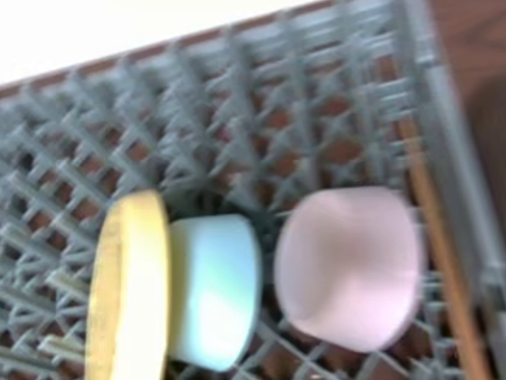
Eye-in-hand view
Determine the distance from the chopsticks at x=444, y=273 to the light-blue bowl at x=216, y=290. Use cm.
They're about 18.1cm apart.
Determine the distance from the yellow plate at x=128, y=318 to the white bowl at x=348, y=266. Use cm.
They're about 13.5cm apart.
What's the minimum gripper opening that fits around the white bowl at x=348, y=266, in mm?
102mm wide.
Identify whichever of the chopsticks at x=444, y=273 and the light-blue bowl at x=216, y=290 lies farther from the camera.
I think the chopsticks.
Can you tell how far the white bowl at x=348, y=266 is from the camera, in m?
Close to 0.312m.
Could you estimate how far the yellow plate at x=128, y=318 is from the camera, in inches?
Approximately 11.2in.
